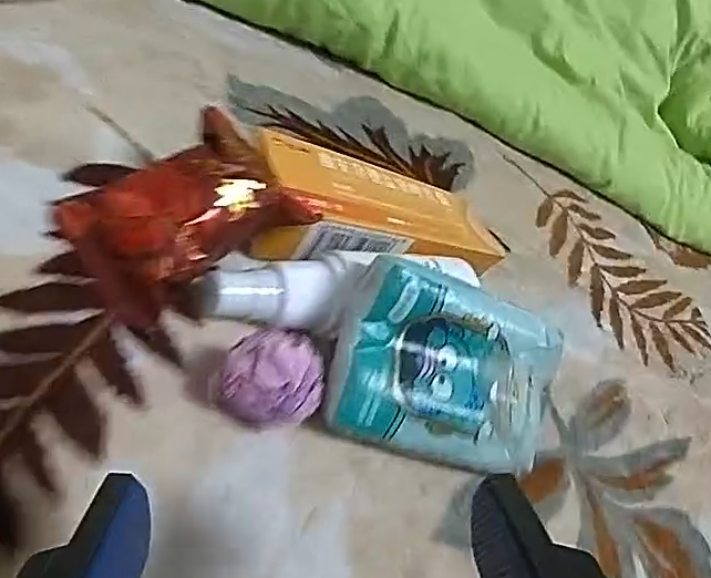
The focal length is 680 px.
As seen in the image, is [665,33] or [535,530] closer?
[535,530]

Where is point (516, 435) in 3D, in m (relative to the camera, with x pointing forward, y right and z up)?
(0.221, 0.054, -0.049)

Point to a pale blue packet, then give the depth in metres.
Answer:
(432, 367), 0.208 metres

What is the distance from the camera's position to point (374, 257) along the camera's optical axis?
0.760 feet

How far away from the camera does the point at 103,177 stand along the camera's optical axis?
0.218 metres

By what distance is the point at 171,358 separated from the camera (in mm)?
189

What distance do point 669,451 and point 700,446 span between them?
28 mm

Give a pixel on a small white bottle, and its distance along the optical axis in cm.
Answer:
[277,289], 21.0 cm

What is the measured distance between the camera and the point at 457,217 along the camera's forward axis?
0.937 ft

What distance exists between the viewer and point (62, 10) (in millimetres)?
277

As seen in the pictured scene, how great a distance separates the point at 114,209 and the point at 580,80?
40.2 centimetres

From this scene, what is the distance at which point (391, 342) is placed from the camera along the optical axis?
0.670 ft

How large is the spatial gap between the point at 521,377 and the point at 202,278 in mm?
110

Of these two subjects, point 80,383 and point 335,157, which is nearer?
point 80,383

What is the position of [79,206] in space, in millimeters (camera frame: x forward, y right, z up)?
(193, -83, 25)

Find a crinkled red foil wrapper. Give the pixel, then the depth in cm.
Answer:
(166, 223), 18.7 cm

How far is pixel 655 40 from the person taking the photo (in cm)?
55.9

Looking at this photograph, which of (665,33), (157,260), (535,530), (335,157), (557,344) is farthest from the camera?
(665,33)

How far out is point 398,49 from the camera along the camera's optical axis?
393 millimetres

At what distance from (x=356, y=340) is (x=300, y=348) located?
0.059ft

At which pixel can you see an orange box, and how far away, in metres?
(371, 212), 0.247 metres

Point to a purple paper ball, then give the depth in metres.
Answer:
(268,378), 0.186 metres
